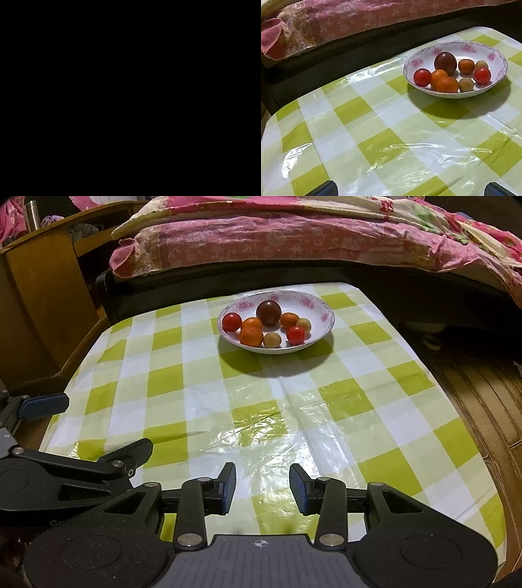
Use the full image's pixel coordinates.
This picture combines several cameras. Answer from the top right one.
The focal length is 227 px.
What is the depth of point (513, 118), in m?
0.31
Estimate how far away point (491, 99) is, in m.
0.35
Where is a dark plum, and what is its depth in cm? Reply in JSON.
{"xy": [445, 63], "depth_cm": 38.4}
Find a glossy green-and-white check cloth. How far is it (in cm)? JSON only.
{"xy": [409, 151], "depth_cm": 30.1}
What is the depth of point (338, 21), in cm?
42.3
